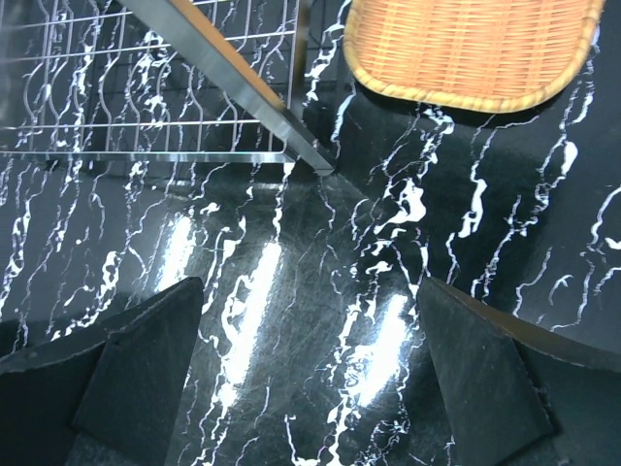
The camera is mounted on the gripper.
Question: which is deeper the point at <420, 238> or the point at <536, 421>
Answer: The point at <420, 238>.

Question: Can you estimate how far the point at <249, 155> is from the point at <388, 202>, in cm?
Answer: 13.1 cm.

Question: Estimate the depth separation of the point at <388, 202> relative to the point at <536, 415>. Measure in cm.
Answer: 27.8 cm.

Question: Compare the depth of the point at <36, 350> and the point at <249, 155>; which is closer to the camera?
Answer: The point at <36, 350>.

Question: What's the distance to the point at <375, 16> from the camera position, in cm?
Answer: 34.9 cm.

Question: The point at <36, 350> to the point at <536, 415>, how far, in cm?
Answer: 10.3 cm.

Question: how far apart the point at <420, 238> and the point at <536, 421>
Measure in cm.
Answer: 27.4 cm.

